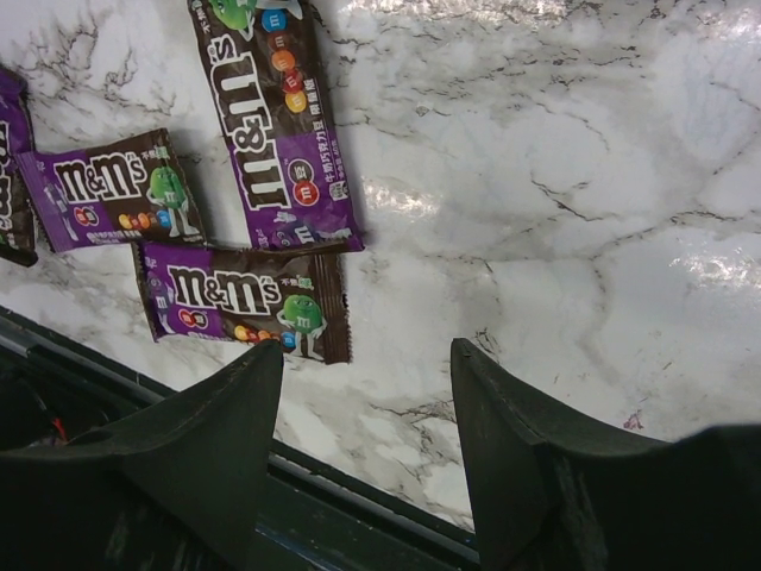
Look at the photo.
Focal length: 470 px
Prompt: How far is the packet at 259,58 from the end effector fingertips? Reply in plain English.
Response: About 12.1 cm straight-line.

